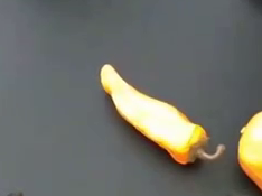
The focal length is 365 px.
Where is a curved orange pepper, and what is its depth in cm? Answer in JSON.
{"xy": [155, 129], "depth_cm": 31.1}
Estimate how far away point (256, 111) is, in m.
0.34
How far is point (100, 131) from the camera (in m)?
0.35
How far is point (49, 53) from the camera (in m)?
0.41
